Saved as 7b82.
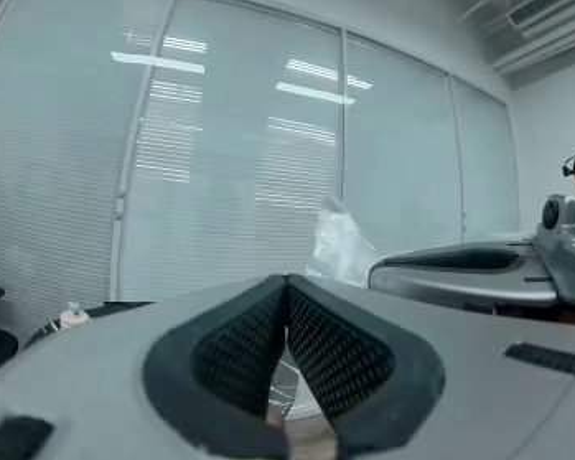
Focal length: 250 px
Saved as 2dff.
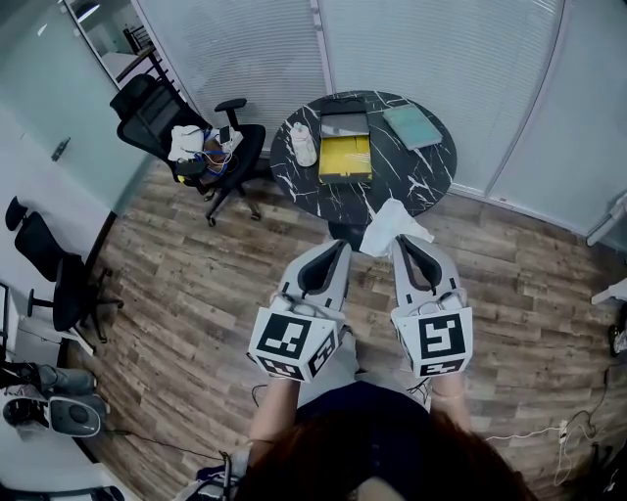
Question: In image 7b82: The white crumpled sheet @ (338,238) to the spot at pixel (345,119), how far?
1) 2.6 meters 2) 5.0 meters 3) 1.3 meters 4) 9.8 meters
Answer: 3

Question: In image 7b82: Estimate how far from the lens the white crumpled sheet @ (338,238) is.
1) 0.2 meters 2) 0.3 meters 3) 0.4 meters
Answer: 1

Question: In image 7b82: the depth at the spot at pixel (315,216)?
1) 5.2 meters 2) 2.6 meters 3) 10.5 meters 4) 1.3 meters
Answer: 4

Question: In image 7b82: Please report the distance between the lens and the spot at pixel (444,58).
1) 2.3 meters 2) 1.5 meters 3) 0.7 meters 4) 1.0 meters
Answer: 2

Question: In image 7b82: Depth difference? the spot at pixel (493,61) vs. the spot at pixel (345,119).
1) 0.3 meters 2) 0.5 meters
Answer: 2

